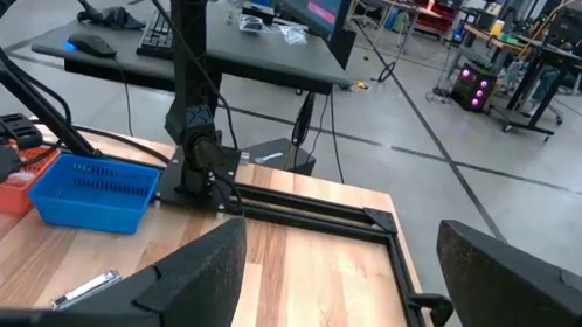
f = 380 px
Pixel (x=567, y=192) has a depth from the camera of 3.269m.
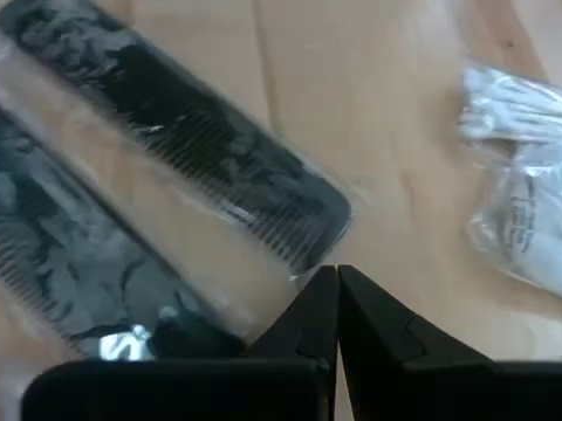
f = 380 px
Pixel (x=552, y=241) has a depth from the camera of 0.109m.
